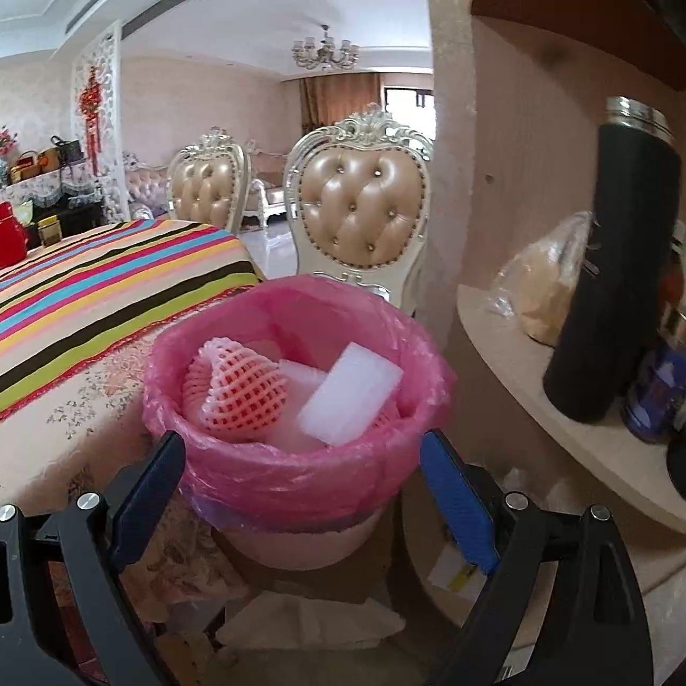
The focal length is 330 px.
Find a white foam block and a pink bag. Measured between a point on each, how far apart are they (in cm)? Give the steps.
White foam block: pixel (360, 382), depth ≈ 25.3 cm
Pink bag: pixel (305, 320), depth ≈ 34.7 cm
Difference across the image ≈ 7.1 cm
Depth difference = 34.7 − 25.3 = 9.4 cm
Distance = √(difference across the image² + depth difference²) = √(7.1² + 9.4²) = 11.8 cm
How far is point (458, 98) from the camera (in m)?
0.258
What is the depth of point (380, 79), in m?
3.768
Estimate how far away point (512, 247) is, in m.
0.305
